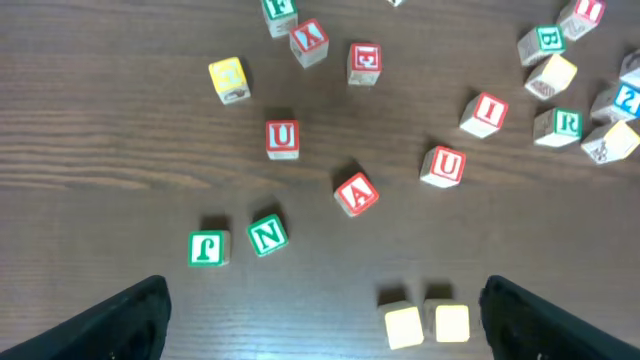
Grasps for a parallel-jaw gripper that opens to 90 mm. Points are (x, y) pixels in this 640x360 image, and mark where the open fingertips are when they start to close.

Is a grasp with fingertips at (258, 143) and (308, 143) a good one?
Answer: Yes

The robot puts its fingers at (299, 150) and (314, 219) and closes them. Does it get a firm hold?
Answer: No

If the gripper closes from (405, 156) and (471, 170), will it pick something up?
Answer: Yes

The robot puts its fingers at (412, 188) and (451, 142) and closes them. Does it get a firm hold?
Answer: Yes

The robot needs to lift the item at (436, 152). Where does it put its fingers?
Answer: [[425, 199], [449, 139]]

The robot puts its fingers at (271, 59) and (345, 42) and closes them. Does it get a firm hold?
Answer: Yes

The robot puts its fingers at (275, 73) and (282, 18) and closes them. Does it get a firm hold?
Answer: No

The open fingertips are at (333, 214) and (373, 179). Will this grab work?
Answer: Yes

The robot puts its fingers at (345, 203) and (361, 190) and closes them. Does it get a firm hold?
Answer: No

